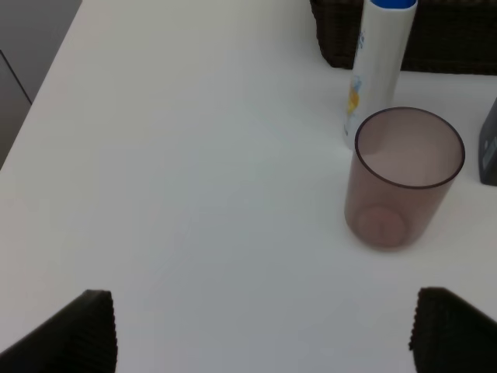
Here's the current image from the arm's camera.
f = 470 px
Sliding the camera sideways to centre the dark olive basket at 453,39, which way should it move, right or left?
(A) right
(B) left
(A)

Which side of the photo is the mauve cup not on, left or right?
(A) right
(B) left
(B)

